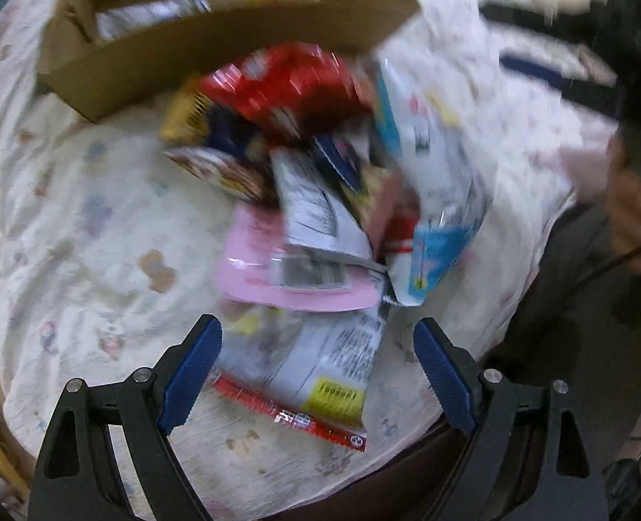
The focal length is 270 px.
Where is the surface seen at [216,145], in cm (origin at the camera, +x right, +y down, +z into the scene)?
(-5.8, -6.4, 13.3)

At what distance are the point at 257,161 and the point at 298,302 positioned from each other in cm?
7.7

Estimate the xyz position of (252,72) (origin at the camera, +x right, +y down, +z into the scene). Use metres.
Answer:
(-0.034, -0.093, 0.107)

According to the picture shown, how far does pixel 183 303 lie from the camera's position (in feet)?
0.456

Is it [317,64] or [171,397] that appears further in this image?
[317,64]

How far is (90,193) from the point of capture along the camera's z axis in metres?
0.125

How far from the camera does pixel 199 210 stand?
0.149m

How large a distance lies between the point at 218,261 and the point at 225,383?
0.232 feet

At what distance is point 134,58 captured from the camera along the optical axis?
9.8 centimetres

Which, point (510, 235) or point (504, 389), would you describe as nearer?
point (504, 389)

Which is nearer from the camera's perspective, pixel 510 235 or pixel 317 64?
pixel 317 64

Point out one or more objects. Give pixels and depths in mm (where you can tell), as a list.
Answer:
- yellow label (335, 399)
- white-and-blue bag (429, 175)
- red packet (288, 83): 109 mm
- pink packet (271, 268)

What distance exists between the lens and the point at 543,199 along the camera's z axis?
215 mm

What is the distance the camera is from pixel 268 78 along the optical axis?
0.109 m

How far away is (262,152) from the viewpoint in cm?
13.8

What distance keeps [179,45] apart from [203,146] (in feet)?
0.247

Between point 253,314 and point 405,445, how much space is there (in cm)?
13.4

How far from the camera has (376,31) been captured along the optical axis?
16.4 cm
